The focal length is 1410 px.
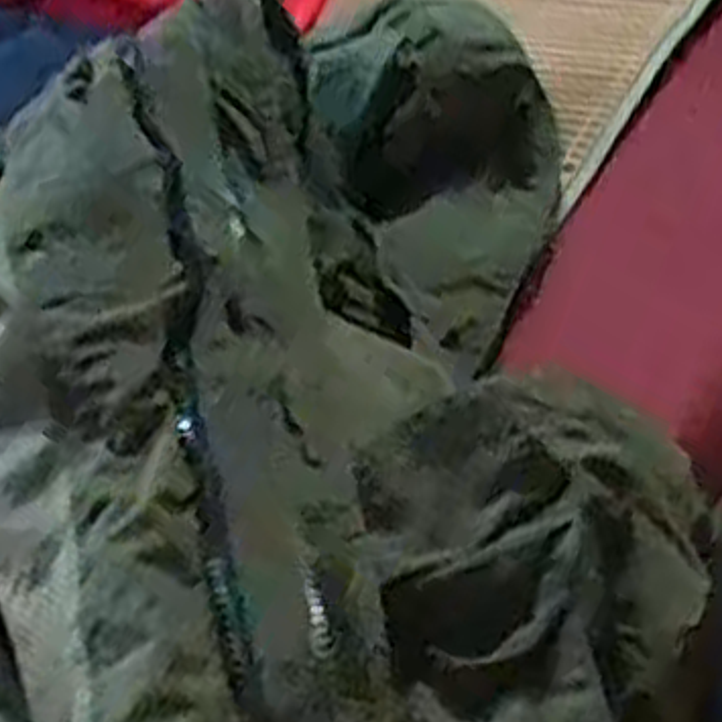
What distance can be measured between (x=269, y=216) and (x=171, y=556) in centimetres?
14.8

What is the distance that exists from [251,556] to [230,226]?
124 mm

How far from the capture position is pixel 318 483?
1.389 feet

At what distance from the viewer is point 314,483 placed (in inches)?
16.67

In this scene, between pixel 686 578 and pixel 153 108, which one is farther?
pixel 153 108

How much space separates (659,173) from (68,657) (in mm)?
414

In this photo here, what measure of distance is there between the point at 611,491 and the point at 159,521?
13.4 cm

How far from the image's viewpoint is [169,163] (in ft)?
1.579

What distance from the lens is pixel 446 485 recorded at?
0.420 metres

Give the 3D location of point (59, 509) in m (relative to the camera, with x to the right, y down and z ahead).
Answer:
(-0.083, 0.041, 0.412)

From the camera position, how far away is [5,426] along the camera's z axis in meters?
0.423

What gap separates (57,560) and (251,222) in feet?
0.469

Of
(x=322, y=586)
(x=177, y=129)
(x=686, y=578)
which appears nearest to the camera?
(x=322, y=586)

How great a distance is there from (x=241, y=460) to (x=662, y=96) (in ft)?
1.222

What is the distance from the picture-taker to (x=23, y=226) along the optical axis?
1.457 ft

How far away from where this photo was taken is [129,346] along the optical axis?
0.433 meters

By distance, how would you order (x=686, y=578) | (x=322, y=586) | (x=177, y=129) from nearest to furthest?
(x=322, y=586)
(x=686, y=578)
(x=177, y=129)

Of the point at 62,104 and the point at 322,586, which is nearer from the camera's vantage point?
the point at 322,586

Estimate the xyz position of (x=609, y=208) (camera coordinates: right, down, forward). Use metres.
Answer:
(0.123, -0.076, 0.691)

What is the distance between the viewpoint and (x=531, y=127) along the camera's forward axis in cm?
61.7

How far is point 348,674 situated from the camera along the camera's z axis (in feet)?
1.286

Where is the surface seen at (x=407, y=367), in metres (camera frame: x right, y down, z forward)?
(0.016, 0.002, 0.464)
